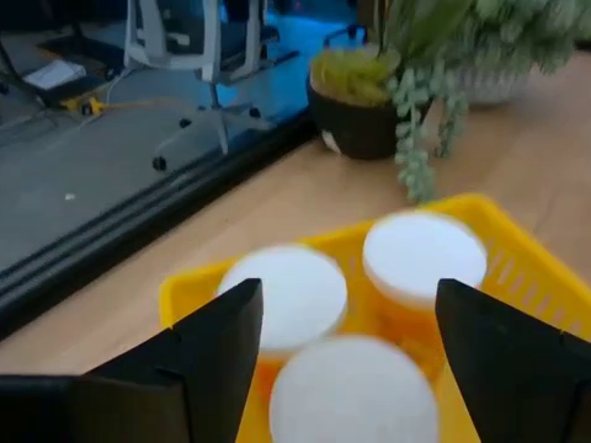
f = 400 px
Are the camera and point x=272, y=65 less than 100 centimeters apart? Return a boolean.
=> False
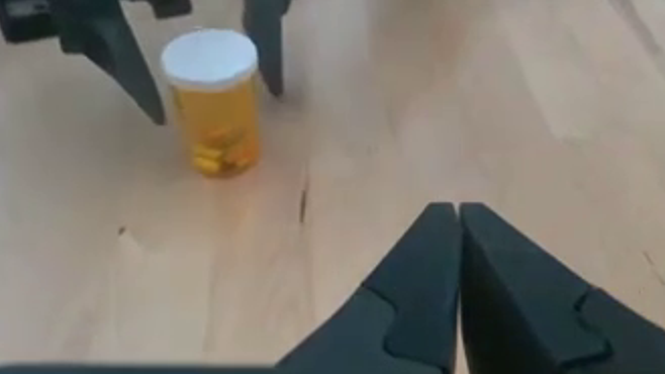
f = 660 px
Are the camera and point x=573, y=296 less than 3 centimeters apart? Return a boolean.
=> False
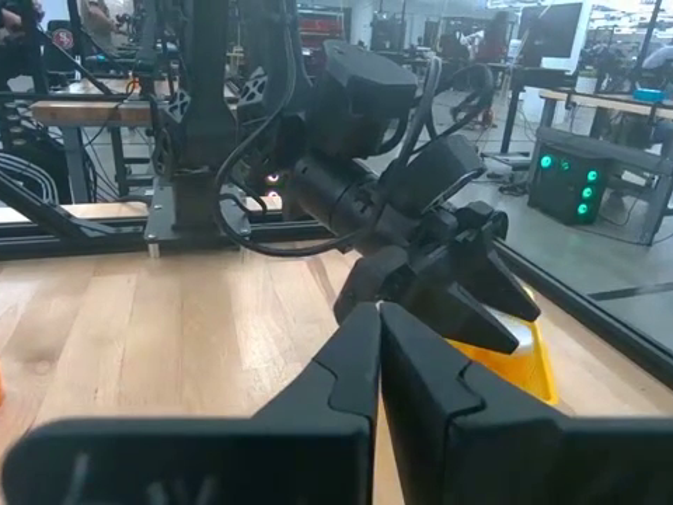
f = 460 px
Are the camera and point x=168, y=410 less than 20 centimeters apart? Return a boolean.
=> False
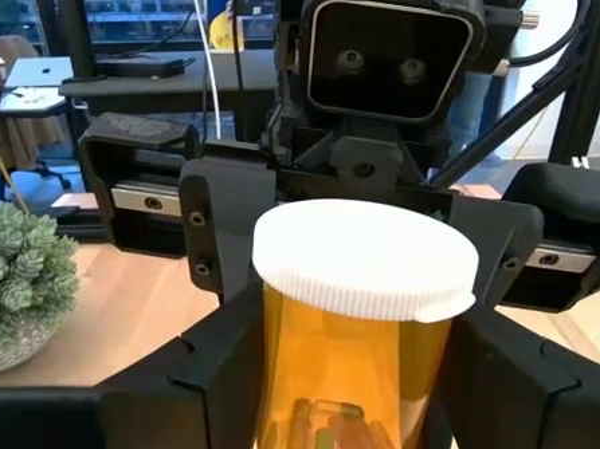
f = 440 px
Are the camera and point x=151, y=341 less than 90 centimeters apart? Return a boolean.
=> True
